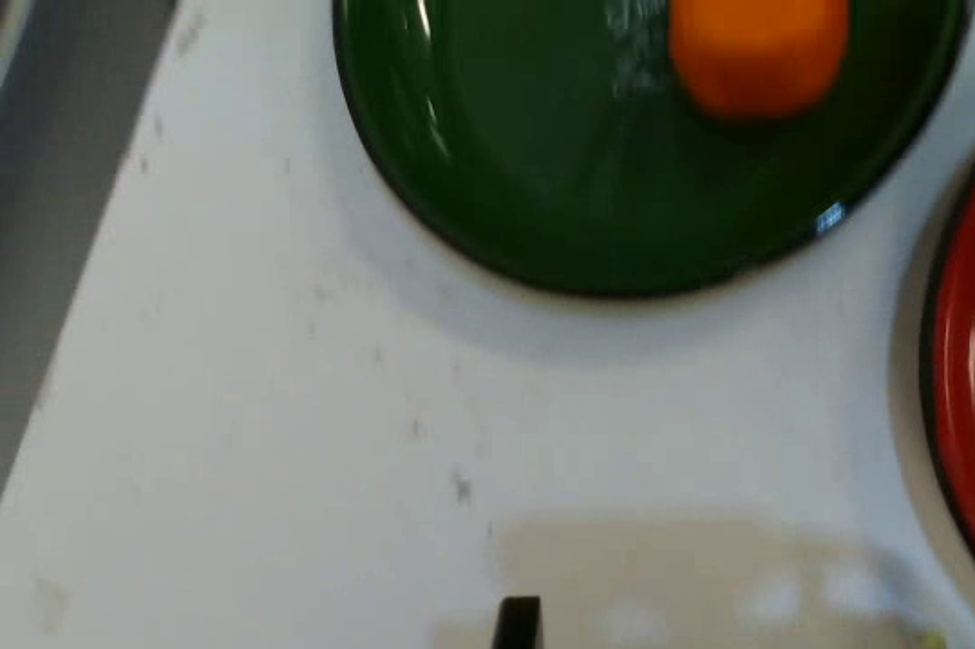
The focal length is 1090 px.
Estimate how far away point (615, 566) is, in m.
0.39
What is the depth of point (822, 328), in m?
0.38
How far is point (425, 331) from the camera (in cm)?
41.7
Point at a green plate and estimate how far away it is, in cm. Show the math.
Pixel: (525, 199)
Opposite edges: (366, 149), (905, 149)
Size in the image = 905 - 366 = 539 px
Actual size: about 18.6 cm
Depth = focal length * actual size / size in the image = 1090 * 18.6 / 539 = 37.6 cm
